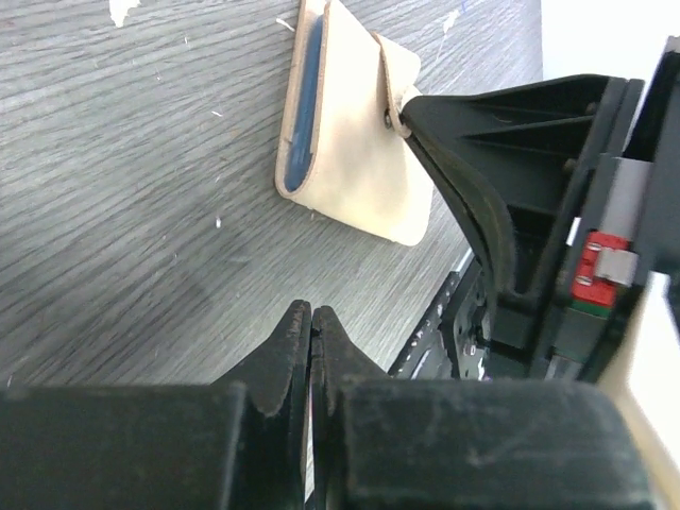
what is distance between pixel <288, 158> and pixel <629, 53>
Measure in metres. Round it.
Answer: 0.50 m
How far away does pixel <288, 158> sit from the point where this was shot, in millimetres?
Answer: 165 mm
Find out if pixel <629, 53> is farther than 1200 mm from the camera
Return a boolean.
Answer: False
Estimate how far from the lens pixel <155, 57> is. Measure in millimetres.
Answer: 120 mm
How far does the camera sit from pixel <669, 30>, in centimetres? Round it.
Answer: 48 cm
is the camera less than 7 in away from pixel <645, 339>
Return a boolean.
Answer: True
